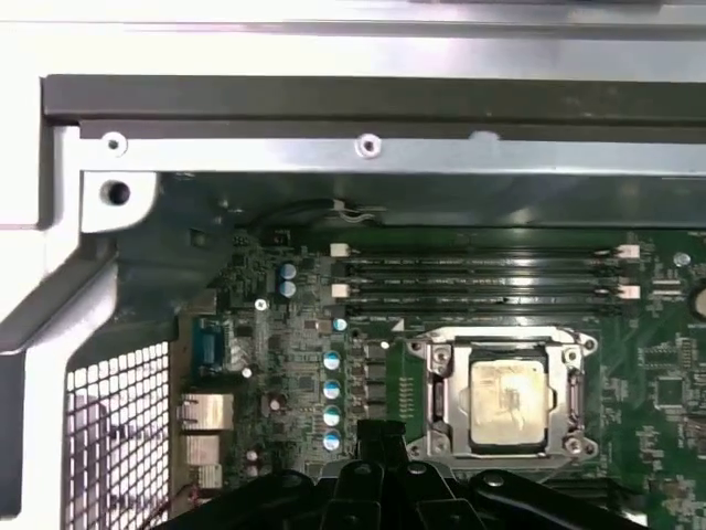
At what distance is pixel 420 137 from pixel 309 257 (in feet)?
0.500

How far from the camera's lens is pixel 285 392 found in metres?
0.231

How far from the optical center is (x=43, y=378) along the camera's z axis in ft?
0.323

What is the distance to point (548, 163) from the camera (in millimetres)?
86

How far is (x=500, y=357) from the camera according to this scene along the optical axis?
0.227 meters

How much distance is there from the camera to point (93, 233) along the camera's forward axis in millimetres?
89

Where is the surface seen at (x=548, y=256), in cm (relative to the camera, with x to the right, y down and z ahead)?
(10.6, -0.7, 23.3)

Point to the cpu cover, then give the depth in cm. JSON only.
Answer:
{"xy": [441, 381], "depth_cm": 22.8}

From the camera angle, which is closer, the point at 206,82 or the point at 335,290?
the point at 206,82

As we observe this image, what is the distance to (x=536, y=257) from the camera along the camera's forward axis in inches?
9.17

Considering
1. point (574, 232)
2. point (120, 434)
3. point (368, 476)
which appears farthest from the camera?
point (574, 232)

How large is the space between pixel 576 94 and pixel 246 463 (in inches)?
8.52

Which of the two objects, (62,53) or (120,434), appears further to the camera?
(62,53)

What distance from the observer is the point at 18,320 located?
91 millimetres

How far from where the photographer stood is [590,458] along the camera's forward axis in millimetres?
233

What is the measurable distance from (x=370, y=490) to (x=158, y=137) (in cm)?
8.9

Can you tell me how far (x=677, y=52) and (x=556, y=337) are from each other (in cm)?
19.3

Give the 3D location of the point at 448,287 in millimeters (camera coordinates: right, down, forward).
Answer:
(52, 9, 232)
